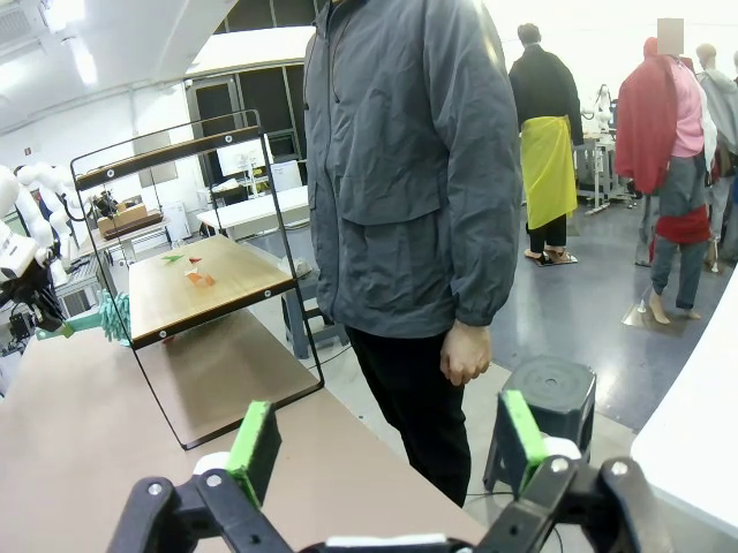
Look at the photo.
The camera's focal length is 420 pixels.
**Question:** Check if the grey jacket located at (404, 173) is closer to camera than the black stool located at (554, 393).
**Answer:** Yes.

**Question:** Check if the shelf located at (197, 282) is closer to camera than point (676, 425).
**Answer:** No.

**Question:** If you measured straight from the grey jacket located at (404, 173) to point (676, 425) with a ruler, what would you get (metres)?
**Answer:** 0.498 m.

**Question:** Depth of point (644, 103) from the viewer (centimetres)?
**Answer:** 158.0 cm.

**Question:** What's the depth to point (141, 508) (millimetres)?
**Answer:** 79 mm.

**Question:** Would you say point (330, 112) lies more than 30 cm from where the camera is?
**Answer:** Yes.

